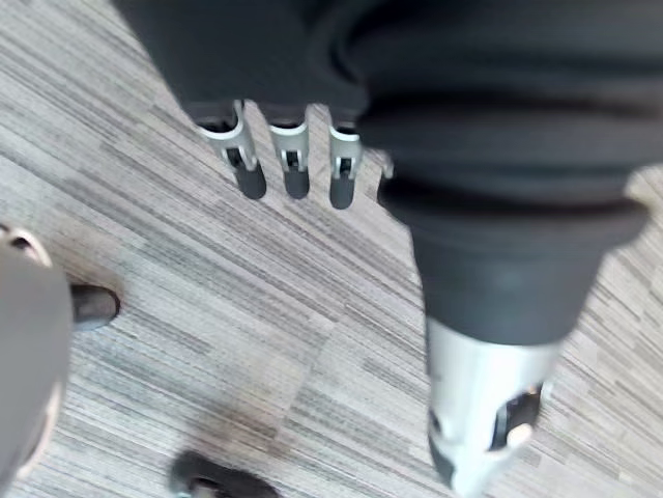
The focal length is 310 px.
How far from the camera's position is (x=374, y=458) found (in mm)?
627

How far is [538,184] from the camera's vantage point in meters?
0.09

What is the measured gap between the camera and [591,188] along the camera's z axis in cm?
8.7

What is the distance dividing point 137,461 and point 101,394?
0.401 feet

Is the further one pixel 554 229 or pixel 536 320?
pixel 536 320

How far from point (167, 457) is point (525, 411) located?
23.04 inches

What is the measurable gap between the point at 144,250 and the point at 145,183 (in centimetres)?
11.3

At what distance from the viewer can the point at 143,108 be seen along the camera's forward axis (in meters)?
0.53

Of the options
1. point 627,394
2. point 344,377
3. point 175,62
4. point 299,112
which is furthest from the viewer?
point 627,394

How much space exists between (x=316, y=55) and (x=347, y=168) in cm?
9.6

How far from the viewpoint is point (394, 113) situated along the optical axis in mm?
93

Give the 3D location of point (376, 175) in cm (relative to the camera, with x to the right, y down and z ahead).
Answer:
(8.1, -17.8, 67.6)

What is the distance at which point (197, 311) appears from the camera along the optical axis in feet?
1.77

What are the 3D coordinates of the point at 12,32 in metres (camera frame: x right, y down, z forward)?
(-0.516, -0.356, 0.473)

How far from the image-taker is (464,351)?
12.8 centimetres

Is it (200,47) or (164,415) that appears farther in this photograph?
(164,415)

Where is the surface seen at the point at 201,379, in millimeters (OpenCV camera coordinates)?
(-237, 208, 536)

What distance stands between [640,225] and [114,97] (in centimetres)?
67.7

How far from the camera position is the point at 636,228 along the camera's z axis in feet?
0.30

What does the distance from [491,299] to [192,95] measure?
5.37 inches

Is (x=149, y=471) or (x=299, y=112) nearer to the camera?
(x=299, y=112)

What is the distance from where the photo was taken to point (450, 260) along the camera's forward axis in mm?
111

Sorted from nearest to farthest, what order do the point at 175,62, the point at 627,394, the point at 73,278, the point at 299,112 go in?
the point at 175,62 < the point at 299,112 < the point at 73,278 < the point at 627,394
